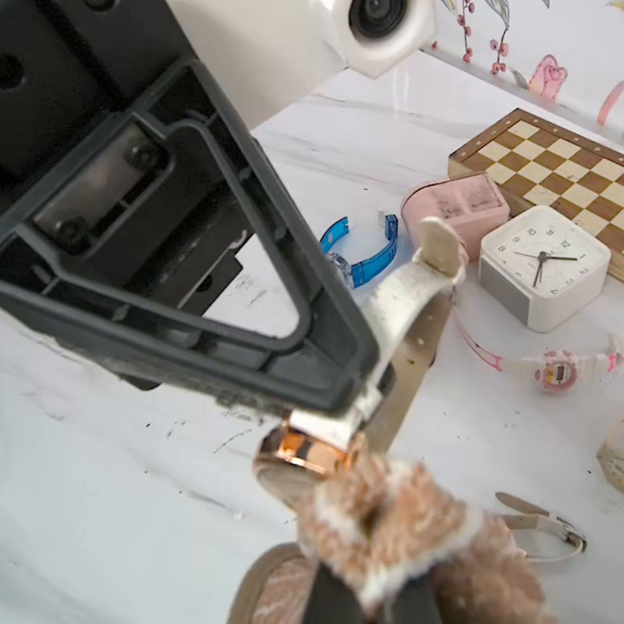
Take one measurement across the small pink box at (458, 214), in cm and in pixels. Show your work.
Physical size ~ 7.4 cm
Edges: (423, 186), (484, 235)
Size in the image = sqrt((484 - 423)**2 + (235 - 186)**2) = 78 px
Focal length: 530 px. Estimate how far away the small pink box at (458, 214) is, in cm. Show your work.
Depth = focal length * physical size / size in the image = 530 * 7.4 / 78 = 50.3 cm
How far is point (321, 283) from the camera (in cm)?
10.0
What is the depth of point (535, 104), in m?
0.72
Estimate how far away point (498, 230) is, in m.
0.47
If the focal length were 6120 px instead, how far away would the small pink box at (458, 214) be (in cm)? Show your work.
Depth = focal length * physical size / size in the image = 6120 * 7.4 / 78 = 580.6 cm
